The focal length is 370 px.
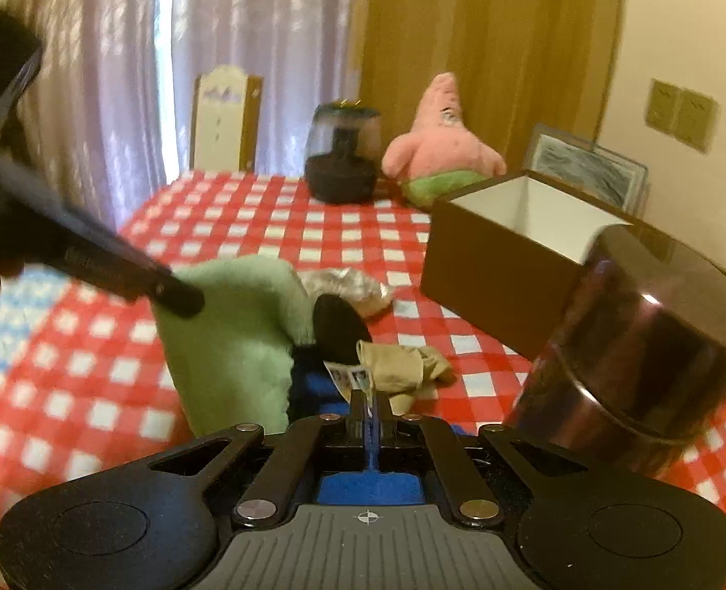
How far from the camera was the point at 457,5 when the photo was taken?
0.510 meters

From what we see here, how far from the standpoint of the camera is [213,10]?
42.92 inches

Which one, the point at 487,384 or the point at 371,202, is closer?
the point at 487,384

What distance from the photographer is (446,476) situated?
65mm

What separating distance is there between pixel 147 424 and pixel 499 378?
1.005 ft

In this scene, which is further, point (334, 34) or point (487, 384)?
point (334, 34)

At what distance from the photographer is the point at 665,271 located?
126 mm

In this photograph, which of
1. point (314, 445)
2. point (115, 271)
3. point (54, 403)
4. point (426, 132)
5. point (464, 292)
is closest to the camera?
point (314, 445)

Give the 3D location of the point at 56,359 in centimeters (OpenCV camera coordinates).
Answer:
(-30.6, 6.0, 28.3)

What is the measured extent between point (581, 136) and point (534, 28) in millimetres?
249

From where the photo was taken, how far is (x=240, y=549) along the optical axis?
0.146 ft

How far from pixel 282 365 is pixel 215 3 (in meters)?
1.537

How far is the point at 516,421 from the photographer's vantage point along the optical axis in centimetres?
20.2

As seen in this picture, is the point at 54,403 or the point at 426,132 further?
the point at 426,132

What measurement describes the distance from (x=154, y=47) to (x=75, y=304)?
1.381m

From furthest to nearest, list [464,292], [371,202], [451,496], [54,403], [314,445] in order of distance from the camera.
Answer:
[371,202] > [464,292] > [54,403] > [314,445] > [451,496]

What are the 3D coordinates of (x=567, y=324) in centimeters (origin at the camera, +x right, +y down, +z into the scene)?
(9.8, 1.3, 16.4)

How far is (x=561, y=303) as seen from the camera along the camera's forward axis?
0.300 metres

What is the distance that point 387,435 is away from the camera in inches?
3.70

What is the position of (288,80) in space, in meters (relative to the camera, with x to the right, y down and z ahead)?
(-0.291, -0.843, 1.304)

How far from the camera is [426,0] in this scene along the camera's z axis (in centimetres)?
50.7

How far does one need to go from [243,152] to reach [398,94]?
54.3 cm

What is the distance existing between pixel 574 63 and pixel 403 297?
60.0cm
